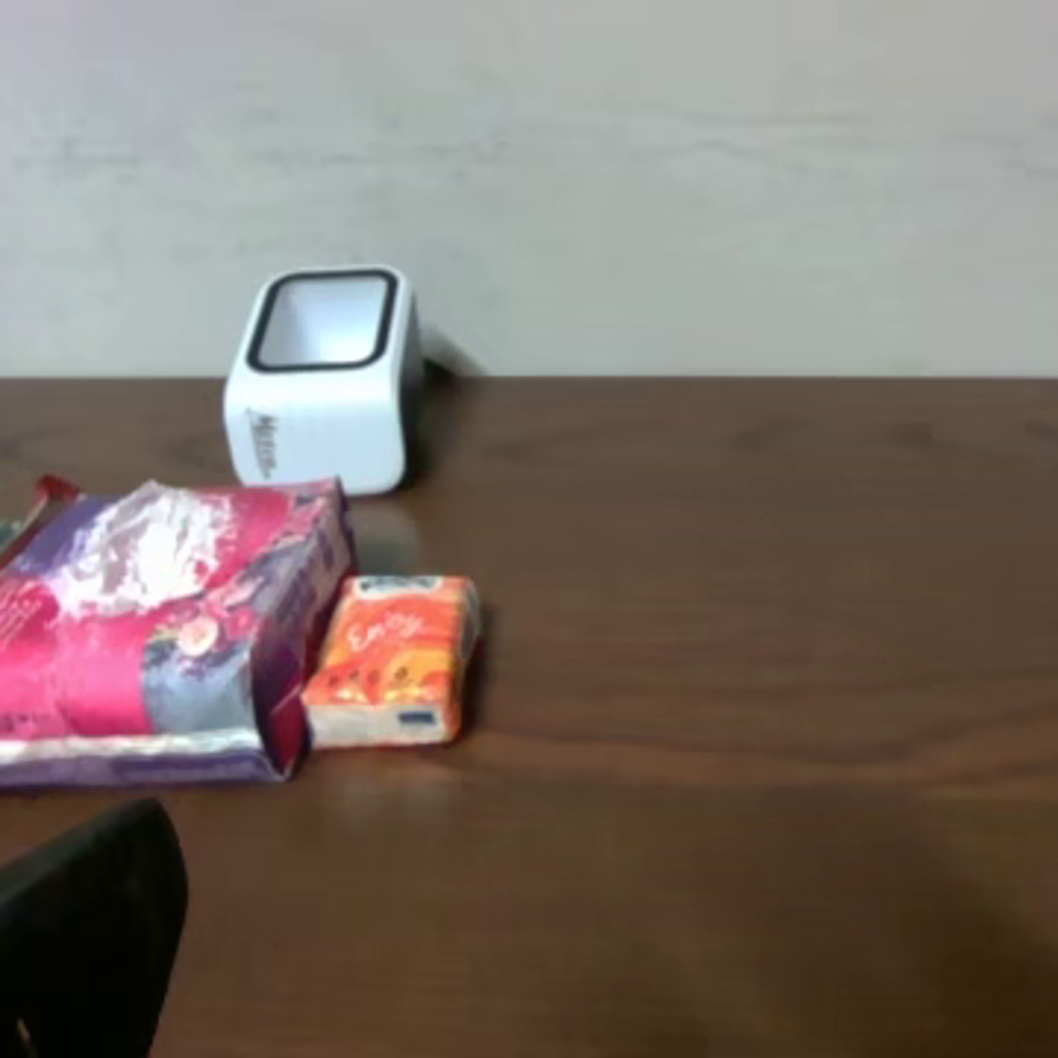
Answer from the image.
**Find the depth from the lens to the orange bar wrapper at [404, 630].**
About 344 mm

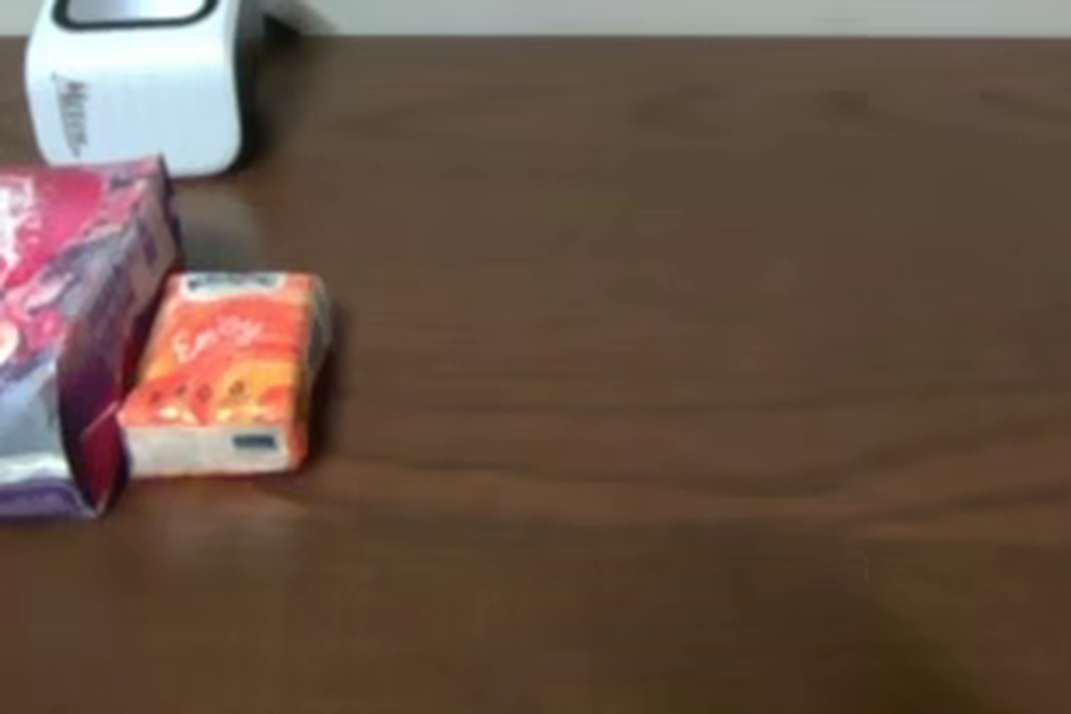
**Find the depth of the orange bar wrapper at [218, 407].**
About 323 mm

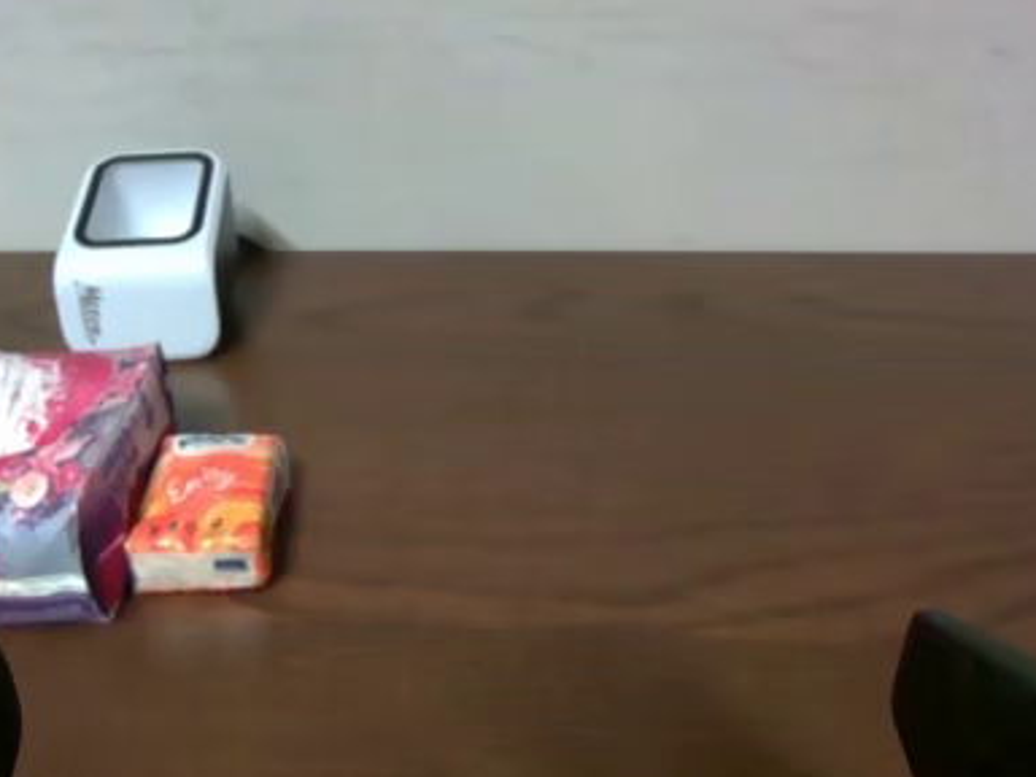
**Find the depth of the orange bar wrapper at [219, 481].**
About 343 mm

